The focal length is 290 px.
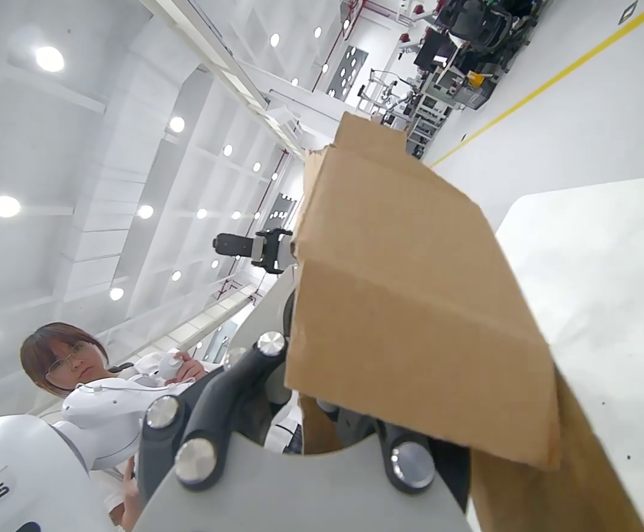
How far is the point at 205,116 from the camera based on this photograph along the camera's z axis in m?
4.347

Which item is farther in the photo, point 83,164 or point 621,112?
point 83,164

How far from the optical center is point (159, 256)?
4805 mm

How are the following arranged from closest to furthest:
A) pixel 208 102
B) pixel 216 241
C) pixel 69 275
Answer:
pixel 216 241 → pixel 69 275 → pixel 208 102

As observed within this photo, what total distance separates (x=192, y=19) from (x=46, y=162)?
7.362 feet

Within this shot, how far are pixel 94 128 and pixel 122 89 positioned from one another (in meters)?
0.573

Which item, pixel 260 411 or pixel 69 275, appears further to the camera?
pixel 69 275

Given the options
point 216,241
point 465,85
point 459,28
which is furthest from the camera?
point 465,85

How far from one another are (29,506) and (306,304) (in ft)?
1.410

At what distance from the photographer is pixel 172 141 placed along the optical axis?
4.153 meters

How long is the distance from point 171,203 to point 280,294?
515.8 cm

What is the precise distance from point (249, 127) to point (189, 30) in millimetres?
2301

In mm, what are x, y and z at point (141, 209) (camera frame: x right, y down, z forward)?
(-2728, -855, 4201)

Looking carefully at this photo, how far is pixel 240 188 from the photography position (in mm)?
6011

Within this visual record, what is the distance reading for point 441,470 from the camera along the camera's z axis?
6.2 centimetres

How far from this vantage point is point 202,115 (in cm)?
429.7

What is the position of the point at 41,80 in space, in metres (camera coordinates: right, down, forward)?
(-2.801, -1.850, 2.555)

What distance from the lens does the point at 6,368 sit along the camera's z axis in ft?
10.729

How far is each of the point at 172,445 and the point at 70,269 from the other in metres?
4.753

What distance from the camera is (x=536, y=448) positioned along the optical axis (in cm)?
6.2

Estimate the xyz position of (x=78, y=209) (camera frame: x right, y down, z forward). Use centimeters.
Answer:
(-309.4, -71.0, 344.8)

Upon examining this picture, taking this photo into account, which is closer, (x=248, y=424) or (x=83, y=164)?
(x=248, y=424)

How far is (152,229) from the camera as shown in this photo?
4.377 meters
